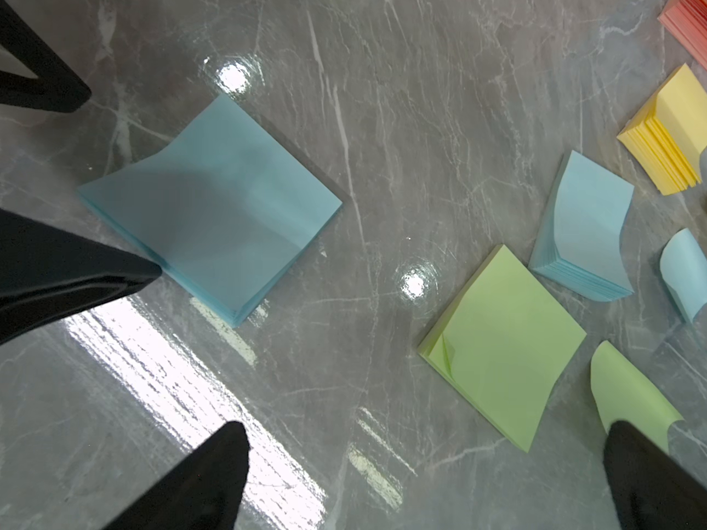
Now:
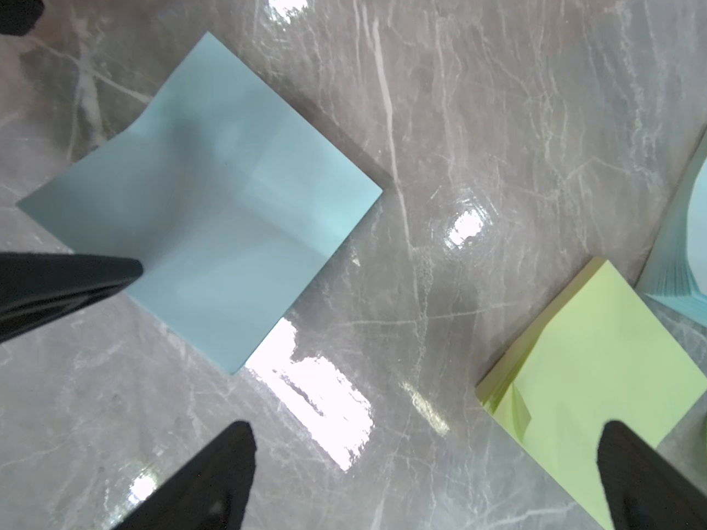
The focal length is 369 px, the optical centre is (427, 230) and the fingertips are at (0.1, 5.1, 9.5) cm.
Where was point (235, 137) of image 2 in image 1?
[237, 164]
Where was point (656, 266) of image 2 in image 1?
[539, 249]
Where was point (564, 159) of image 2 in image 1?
[470, 178]
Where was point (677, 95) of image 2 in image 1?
[541, 134]
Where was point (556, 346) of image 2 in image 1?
[475, 312]
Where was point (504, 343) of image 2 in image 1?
[437, 313]
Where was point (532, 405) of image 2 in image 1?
[462, 359]
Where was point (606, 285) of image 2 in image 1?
[505, 263]
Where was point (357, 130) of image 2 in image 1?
[323, 159]
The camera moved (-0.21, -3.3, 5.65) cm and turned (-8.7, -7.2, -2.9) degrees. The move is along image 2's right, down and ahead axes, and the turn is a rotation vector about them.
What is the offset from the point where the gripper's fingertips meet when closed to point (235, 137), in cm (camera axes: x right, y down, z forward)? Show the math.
Match in image 1: (237, 164)
Lens distortion: small
Without the rotation = (237, 164) rotated by (8.7, 7.2, 2.9) degrees = (291, 101)
Shift in x = 291 - 235 = 56 px
Pixels from centre = 291 - 427 = -136 px
Depth = (focal length * move right - pixels from centre * move ahead) / shift = (369 * (-0.21) - (-136) * 5.65) / 56 = (-77.49 - (-768.4)) / 56 = 690.91 / 56 = 12.3 cm
Right of the camera ~ -6.4 cm
Down from the camera ~ -2.9 cm
From the fingertips = (right, down, depth) - fingertips = (-6.4, -2.9, 12.3) - (0.1, 5.1, 9.5) = (-6.5, -8.0, 2.8) cm
Would closing now pinch that exact spot? no
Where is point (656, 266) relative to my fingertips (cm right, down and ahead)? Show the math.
Match in image 1: (539, 249)
Lens distortion: small
Without the rotation = (539, 249) rotated by (8.7, 7.2, 2.9) degrees = (593, 200)
Shift in y = 200 - 266 = -66 px
Pixels from centre = 200 - 230 = -30 px
Depth = (focal length * move down - pixels from centre * move ahead) / shift = (369 * (-3.3) - (-30) * 5.65) / (-66) = (-1217.7 - (-169.5)) / (-66) = -1048.2 / (-66) = 15.9 cm
Right of the camera ~ 9.9 cm
Down from the camera ~ 1.4 cm
From the fingertips = (right, down, depth) - fingertips = (9.9, 1.4, 15.9) - (0.1, 5.1, 9.5) = (9.8, -3.7, 6.4) cm
Would closing now pinch that exact spot? no
